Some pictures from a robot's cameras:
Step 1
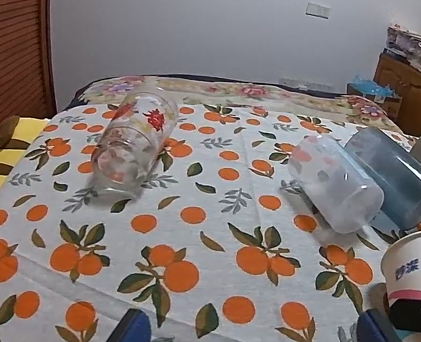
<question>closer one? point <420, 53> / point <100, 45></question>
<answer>point <420, 53></answer>
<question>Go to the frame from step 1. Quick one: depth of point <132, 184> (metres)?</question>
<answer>roughly 0.27 m</answer>
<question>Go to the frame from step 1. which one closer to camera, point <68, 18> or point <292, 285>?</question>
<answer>point <292, 285></answer>
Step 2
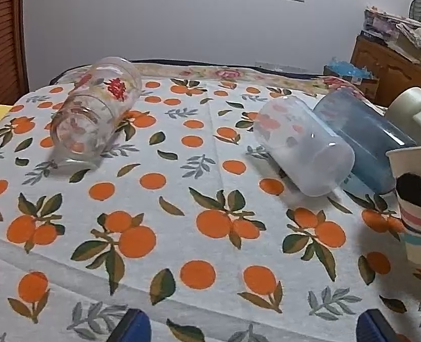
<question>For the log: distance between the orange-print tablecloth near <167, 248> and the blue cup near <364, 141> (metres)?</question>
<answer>roughly 0.19 m</answer>
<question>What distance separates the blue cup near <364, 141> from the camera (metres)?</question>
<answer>roughly 0.25 m</answer>
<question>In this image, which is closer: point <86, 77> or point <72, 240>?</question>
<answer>point <72, 240></answer>
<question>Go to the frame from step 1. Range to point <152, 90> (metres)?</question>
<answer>roughly 0.31 m</answer>
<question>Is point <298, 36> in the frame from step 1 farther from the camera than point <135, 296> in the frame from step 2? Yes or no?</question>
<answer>yes</answer>
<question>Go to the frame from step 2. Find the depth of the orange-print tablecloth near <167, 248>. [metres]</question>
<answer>roughly 0.19 m</answer>
